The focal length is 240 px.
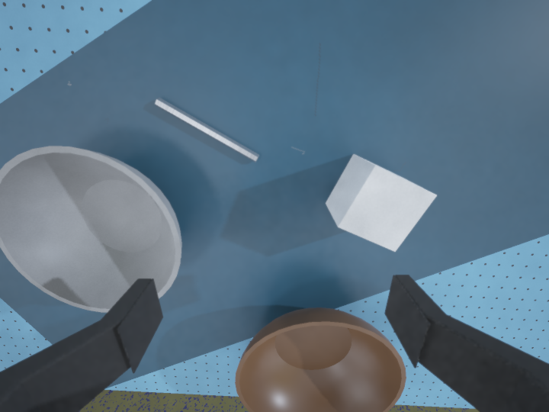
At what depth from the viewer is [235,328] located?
7.63 inches

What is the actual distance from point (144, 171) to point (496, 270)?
250mm

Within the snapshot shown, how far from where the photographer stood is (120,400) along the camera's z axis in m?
0.45

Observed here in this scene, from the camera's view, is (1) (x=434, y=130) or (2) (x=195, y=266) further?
(2) (x=195, y=266)

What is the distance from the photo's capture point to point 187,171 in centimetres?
14.7

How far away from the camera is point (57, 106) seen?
0.443ft

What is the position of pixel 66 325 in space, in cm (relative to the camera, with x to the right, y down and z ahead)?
(-17.1, 9.8, 19.6)

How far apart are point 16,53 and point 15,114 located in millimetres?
33

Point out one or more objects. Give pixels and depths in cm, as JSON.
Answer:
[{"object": "bowl", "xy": [85, 226], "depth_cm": 15.7}, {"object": "cube", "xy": [377, 203], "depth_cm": 11.6}]

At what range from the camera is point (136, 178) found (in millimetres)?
114

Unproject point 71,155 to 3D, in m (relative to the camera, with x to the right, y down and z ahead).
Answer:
(-0.101, -0.025, 0.118)

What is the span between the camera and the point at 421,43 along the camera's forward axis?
0.12 meters

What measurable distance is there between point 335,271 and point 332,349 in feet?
0.24

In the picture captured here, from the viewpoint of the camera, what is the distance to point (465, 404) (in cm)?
22.4

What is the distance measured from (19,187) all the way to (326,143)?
168 millimetres

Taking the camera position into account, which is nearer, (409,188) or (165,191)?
(409,188)

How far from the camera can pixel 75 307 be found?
18.9 cm
